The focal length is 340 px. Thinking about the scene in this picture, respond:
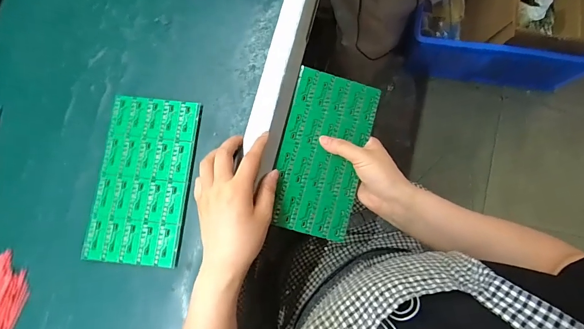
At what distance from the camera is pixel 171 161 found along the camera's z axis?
41.8 centimetres

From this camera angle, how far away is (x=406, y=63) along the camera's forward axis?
97.9cm

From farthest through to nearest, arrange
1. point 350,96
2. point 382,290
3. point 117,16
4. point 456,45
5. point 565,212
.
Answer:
point 565,212 > point 456,45 > point 117,16 > point 350,96 > point 382,290

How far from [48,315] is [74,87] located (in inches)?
10.41

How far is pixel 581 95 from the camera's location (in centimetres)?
99.8

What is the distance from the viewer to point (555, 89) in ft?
3.21

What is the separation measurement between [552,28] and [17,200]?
4.559 feet

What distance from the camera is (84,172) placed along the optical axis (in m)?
0.43

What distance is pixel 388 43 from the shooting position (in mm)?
988

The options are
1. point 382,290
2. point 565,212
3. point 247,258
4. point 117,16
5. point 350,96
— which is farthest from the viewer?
point 565,212

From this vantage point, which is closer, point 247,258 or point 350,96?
point 247,258

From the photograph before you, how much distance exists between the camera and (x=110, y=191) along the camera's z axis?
0.42m

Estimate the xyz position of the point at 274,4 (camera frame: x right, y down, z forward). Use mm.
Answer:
(-21, -214, 451)

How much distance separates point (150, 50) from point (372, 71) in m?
0.83

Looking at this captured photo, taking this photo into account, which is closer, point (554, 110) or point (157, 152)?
point (157, 152)

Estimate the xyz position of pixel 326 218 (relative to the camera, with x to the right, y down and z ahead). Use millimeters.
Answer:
(42, 63, 401)

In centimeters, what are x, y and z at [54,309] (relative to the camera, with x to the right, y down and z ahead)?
(-25.9, 16.0, 41.3)

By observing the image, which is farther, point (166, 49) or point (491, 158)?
point (491, 158)

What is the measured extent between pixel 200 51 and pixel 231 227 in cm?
23.4

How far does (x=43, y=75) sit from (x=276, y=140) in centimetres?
30.8

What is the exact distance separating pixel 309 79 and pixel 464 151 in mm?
830

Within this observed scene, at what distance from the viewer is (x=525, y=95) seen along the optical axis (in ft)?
3.29

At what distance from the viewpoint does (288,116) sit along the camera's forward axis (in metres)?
0.41
